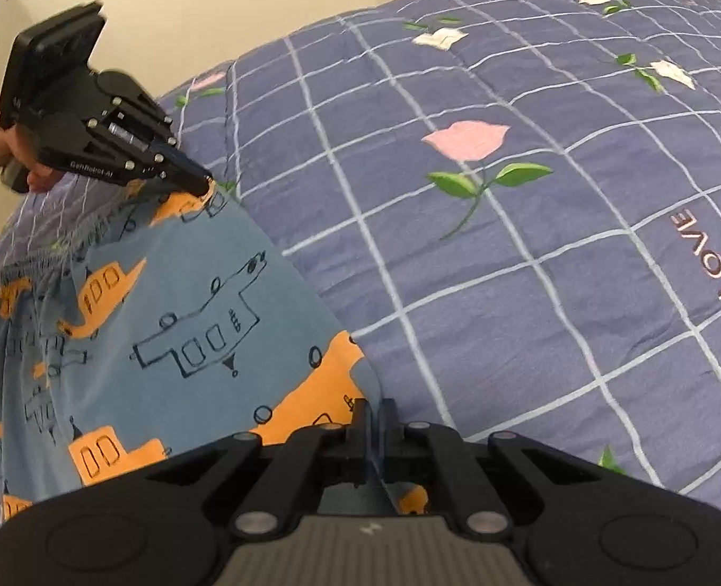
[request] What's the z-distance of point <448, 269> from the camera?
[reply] 19.3 cm
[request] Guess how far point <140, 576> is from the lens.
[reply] 3.8 cm
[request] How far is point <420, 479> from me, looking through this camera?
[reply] 9.1 cm
